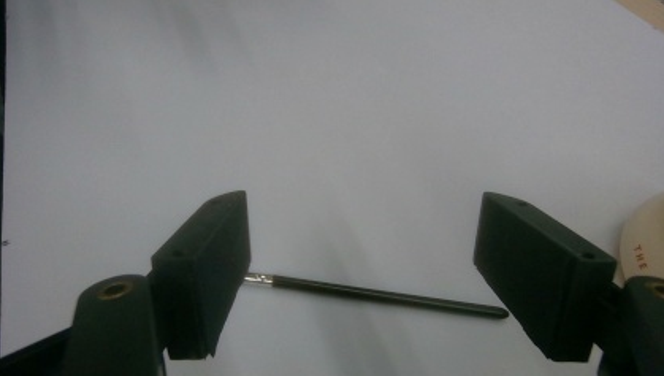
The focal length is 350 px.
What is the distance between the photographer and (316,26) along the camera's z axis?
28.2cm

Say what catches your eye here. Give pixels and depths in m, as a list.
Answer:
- thin black pen (376,294): 0.171 m
- white worktop (328,118): 0.232 m

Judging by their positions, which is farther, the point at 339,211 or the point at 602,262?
the point at 339,211

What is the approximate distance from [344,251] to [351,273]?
0.041 feet

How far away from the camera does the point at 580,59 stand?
11.05 inches

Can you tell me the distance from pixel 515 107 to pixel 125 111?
0.881 ft

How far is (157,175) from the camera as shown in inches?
7.92

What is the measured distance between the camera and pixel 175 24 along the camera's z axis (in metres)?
0.271

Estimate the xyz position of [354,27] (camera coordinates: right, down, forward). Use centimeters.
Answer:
(1.8, -13.2, 28.4)

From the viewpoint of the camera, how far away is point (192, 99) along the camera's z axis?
9.18 inches

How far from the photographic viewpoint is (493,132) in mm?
234

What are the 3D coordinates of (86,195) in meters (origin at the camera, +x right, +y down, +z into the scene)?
(-0.138, 0.004, 0.191)

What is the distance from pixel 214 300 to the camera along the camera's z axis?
2.81 inches

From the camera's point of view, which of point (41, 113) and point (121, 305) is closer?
point (121, 305)

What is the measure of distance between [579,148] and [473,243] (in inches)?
4.44

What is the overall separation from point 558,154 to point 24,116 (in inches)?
13.65

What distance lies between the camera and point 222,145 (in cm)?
21.5

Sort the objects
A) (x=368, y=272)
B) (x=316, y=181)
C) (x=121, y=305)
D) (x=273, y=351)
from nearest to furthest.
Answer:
1. (x=121, y=305)
2. (x=273, y=351)
3. (x=368, y=272)
4. (x=316, y=181)
